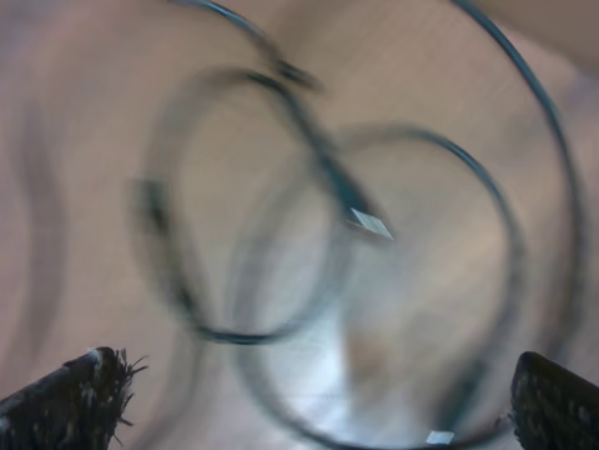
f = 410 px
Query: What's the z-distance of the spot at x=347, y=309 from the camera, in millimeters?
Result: 217
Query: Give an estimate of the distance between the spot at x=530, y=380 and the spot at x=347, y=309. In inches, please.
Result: 5.3
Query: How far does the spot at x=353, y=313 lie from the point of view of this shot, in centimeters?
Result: 21.5
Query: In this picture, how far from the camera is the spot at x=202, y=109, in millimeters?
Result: 281
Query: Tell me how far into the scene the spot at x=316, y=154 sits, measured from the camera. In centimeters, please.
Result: 24.4
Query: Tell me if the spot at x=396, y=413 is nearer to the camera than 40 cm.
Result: Yes.
